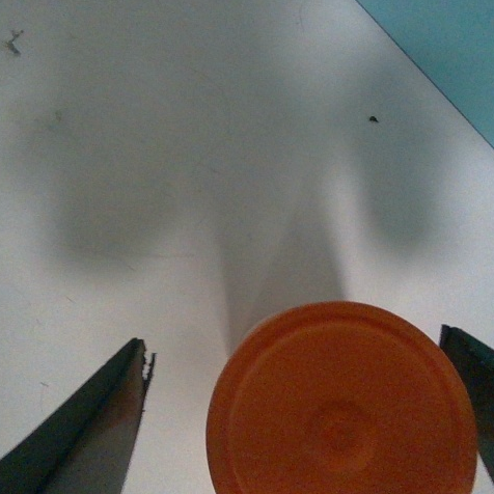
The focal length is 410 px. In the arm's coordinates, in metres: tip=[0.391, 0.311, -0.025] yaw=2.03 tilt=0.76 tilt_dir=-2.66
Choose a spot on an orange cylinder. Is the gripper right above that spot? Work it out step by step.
Orange cylinder: at (340, 412)
Going straight down, the gripper lands at: (274, 342)
Gap right in the image ≈ 0.009 m
Gap up in the image ≈ -0.012 m
Image right, in the arm's axes = (cos(yaw), sin(yaw)) = (cos(2.03), sin(2.03)) = (-0.443, 0.896)
Image up, in the arm's axes = (-sin(yaw), cos(yaw)) = (-0.896, -0.443)
Move = gap right * image right + gap up * image up = 0.009 * (-0.443, 0.896) + (-0.012) * (-0.896, -0.443) = (0.007, 0.013) m
New position = tip + move = (0.391, 0.311) + (0.007, 0.013) = (0.398, 0.324) m
Length of the move = sqrt(0.007^2 + 0.013^2) = 0.015 m
Lined up (within 0.02 m)? 0.015 < 0.02, so yes
